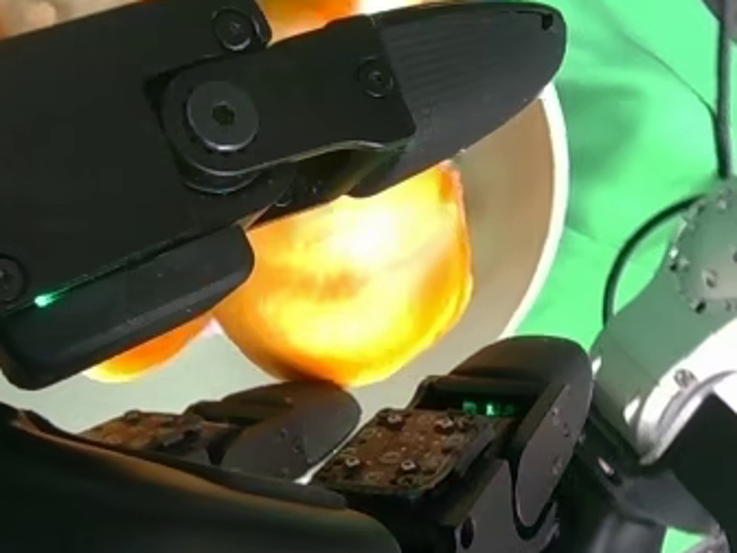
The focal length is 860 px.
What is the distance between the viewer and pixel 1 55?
74 millimetres

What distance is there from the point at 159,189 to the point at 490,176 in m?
0.172

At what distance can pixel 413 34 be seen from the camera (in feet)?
0.314

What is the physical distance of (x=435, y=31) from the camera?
0.097m

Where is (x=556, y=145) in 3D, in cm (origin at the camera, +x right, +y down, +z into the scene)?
(4.5, -3.1, 20.6)

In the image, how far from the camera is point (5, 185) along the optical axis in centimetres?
7.3

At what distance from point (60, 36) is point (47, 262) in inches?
0.78

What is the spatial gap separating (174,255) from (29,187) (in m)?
0.014

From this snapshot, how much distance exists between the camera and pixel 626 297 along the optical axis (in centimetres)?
39.6

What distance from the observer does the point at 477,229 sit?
253mm

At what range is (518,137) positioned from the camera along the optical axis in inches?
8.70

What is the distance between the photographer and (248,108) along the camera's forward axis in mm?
82

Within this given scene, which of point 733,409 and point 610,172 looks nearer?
point 733,409

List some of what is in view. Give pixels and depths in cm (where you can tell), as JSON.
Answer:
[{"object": "bread", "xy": [363, 268]}, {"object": "bowl", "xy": [540, 148], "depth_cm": 21.2}]

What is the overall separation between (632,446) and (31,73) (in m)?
0.246

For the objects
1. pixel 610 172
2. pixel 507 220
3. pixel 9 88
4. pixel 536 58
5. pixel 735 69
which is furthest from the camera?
pixel 735 69

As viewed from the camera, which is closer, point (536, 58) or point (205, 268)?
point (205, 268)

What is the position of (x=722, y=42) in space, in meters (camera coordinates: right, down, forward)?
(0.162, -0.106, 0.388)
